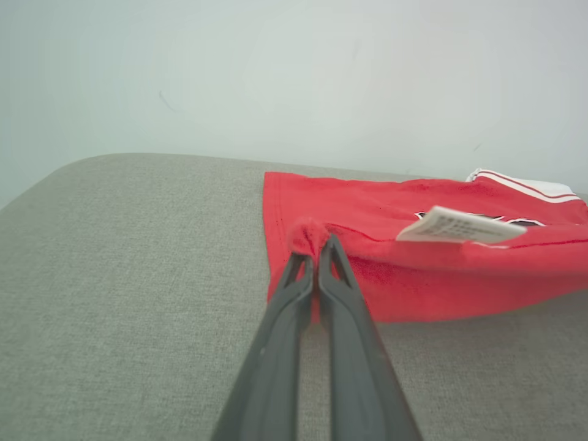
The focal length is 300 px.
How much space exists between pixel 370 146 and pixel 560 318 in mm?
396

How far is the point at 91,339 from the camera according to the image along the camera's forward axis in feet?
0.61

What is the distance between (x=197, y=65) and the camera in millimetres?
474

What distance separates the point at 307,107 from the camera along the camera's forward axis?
50.4cm

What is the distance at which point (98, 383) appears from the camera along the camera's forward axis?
0.17 meters

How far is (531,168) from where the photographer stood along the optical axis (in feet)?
1.81

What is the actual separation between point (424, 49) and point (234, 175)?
1.166 ft

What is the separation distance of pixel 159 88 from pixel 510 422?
0.59 meters

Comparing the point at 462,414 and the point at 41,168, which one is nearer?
the point at 462,414

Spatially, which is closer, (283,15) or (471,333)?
(471,333)

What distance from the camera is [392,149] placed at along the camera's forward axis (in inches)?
21.36

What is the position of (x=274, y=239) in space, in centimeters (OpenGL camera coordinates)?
(-1.7, -1.6, -25.4)

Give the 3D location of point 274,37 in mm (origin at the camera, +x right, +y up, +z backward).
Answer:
(-29, 277, -445)

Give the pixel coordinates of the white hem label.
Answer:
[459, 225]

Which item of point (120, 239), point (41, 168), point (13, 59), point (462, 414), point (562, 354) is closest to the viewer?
point (462, 414)

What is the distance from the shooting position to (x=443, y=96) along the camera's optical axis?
48.3 cm

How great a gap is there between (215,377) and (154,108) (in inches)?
19.15

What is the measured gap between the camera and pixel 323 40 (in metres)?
0.44
